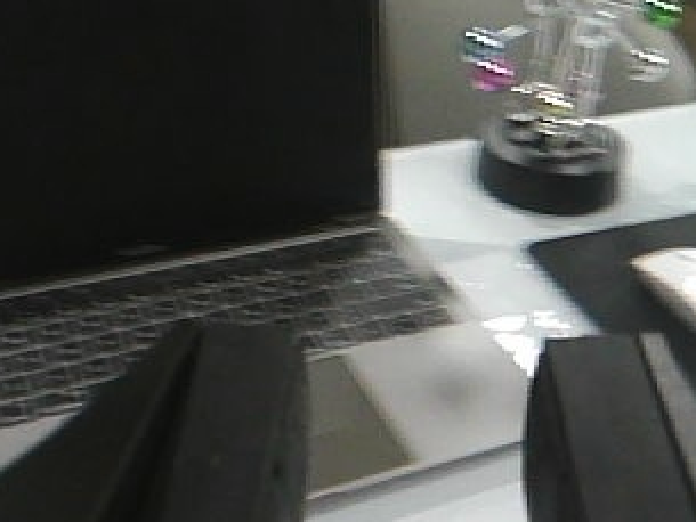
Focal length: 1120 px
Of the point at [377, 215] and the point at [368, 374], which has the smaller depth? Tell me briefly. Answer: The point at [368, 374] is closest.
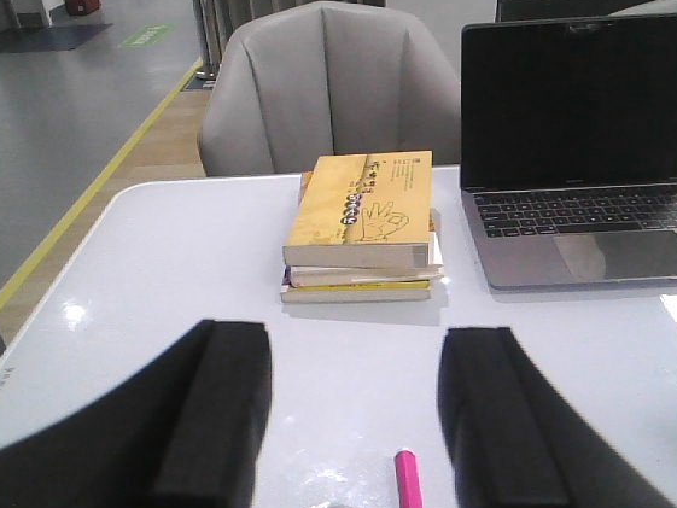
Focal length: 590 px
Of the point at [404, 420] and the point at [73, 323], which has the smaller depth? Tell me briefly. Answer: The point at [404, 420] is closest.
